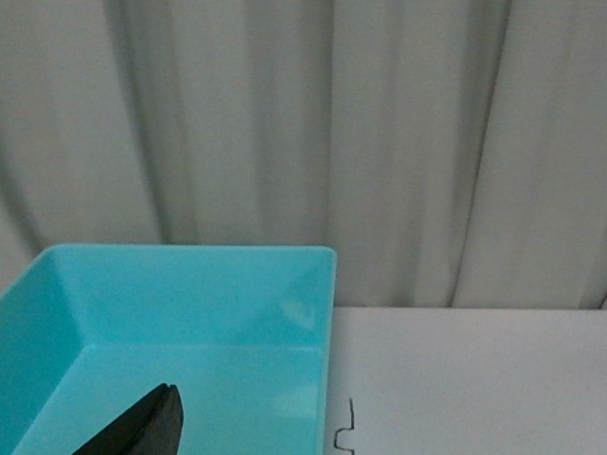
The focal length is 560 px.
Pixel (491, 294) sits 546 millimeters from the camera.
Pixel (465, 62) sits 439 millimeters from the camera.
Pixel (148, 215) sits 510 millimeters from the camera.
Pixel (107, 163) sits 489 millimeters from the camera.
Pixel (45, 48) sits 451 millimeters from the camera.
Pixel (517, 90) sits 435 millimeters from the camera.
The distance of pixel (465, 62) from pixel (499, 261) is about 192 millimeters.
